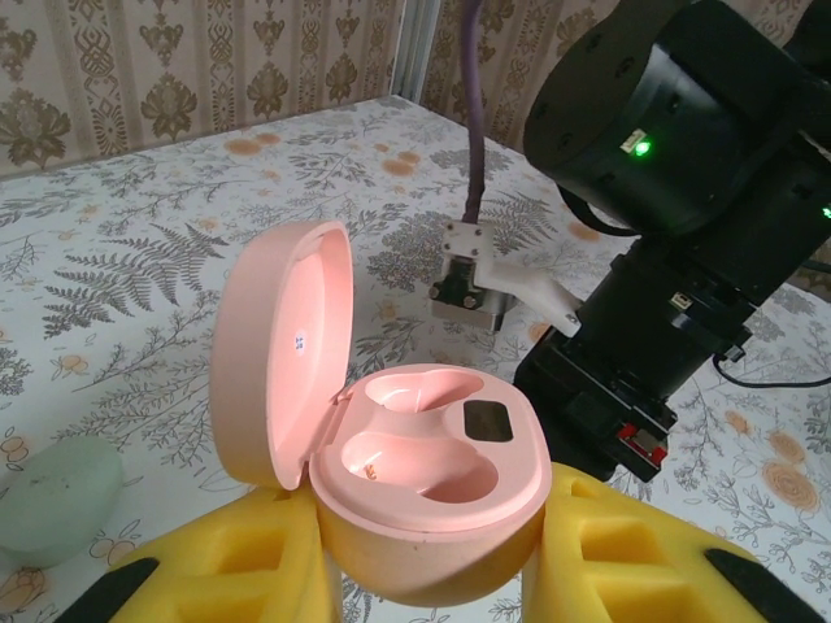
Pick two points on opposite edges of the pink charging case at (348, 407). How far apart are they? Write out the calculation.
True size ~ 5.8 cm
Endpoints: (225, 292), (519, 568)
Size in pixels = sqrt((519 - 225)**2 + (568 - 292)**2) = 403 px
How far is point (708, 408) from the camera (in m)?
0.41
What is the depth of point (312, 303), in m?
0.10
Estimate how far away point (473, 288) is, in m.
0.24
